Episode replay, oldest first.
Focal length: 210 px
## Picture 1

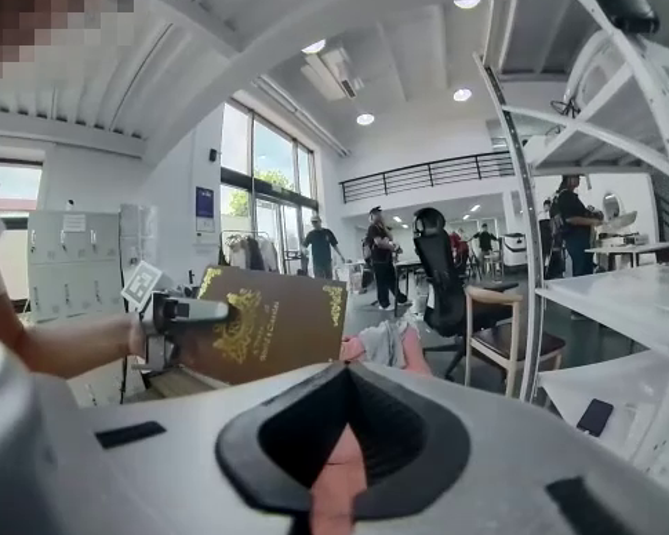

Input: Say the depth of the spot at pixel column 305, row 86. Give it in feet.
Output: 14.5 feet
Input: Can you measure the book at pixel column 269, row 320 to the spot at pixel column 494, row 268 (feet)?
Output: 21.0 feet
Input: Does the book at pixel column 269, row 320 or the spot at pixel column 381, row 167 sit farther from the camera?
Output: The spot at pixel column 381, row 167
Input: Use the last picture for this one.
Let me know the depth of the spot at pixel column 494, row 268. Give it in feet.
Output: 15.9 feet
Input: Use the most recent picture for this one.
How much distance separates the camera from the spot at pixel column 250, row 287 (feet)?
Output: 0.9 feet
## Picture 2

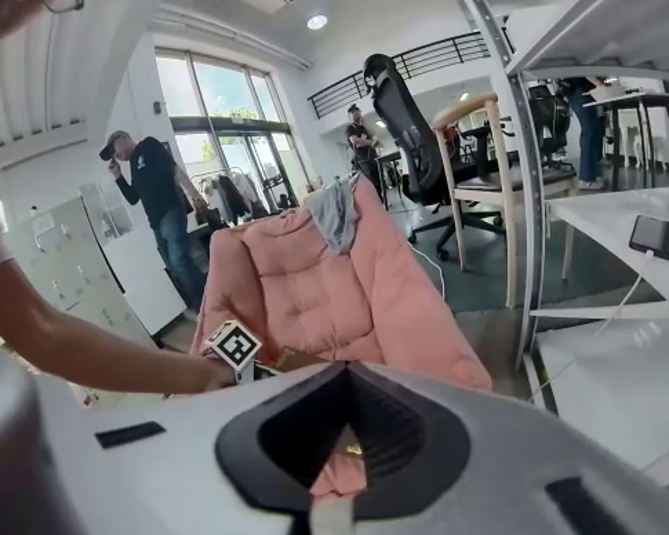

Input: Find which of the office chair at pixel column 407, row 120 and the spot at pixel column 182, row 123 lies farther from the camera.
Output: The spot at pixel column 182, row 123
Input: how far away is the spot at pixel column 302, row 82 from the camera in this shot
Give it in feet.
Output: 17.3 feet
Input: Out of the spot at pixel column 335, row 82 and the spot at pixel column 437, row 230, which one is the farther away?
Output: The spot at pixel column 335, row 82
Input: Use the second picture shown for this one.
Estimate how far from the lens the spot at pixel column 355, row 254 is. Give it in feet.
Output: 2.1 feet
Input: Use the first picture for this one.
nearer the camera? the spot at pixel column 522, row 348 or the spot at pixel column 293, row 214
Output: The spot at pixel column 522, row 348
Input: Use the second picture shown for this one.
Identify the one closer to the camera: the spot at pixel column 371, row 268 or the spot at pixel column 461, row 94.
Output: The spot at pixel column 371, row 268
